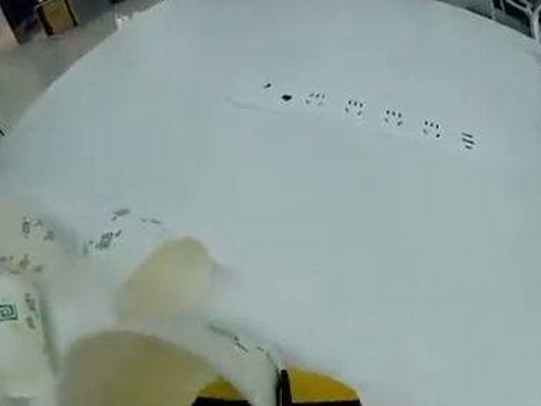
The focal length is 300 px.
Query: How far from the camera would you say the point at (472, 16) is in inches? Reply in plain English.
Result: The range from the camera to the point at (472, 16) is 20.1 inches.
Query: Estimate the distance from the camera to the point at (426, 187). (in inches) Reply in plain English.
Result: The z-distance from the camera to the point at (426, 187) is 9.4 inches.
Query: Work out how far the point at (266, 82) is from the camera's viewpoint. (in inches) Reply in plain English.
Result: The point at (266, 82) appears at a camera distance of 13.5 inches.
Query: Please identify which of the point at (102, 317) and the point at (426, 375) is nearest the camera. Reply in plain English.
Result: Weighing the point at (102, 317) against the point at (426, 375) for camera distance, the nearer is the point at (426, 375).
Query: Tell me: the point at (468, 53) or the point at (249, 300), which is nearer the camera? Reply in plain English.
Result: Looking at the point at (468, 53) and the point at (249, 300), what sits nearer the lens is the point at (249, 300).
Query: how far apart the point at (468, 53) and the point at (249, 300)
(in inches) Reply in plain English.
Result: The point at (249, 300) lies at a distance from the point at (468, 53) of about 20.1 inches.
